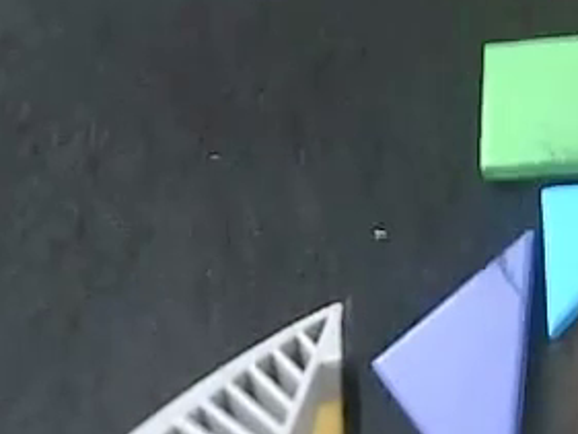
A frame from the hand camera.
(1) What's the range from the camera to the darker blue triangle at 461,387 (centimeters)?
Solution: approximately 20.0 centimeters
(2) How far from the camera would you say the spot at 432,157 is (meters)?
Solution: approximately 0.232 meters
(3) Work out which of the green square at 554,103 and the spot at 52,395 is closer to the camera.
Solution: the green square at 554,103
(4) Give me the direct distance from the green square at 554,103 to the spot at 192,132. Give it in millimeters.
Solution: approximately 100 millimeters
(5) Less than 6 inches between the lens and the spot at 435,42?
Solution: no
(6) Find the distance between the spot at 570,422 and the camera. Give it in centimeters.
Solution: approximately 19.8 centimeters
